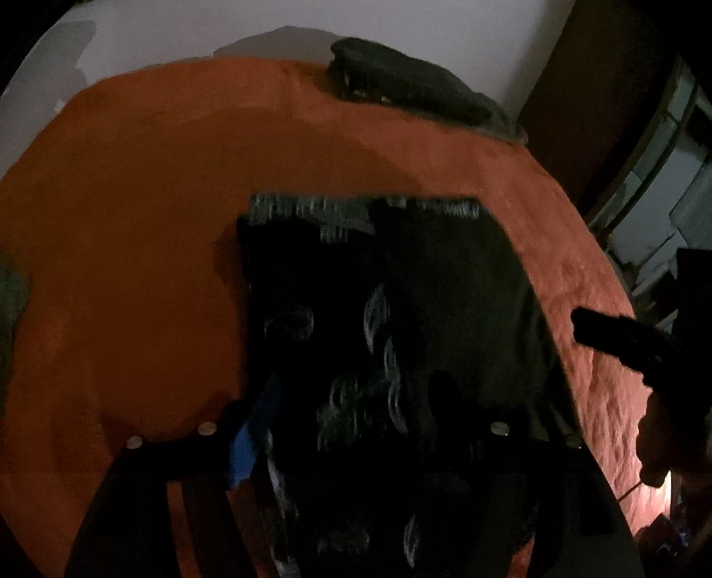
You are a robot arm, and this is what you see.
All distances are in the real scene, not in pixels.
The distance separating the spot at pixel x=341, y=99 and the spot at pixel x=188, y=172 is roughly 33.4 cm.
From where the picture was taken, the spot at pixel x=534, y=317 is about 21.1 cm away.
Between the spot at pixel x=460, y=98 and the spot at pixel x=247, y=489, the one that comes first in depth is the spot at pixel x=247, y=489.
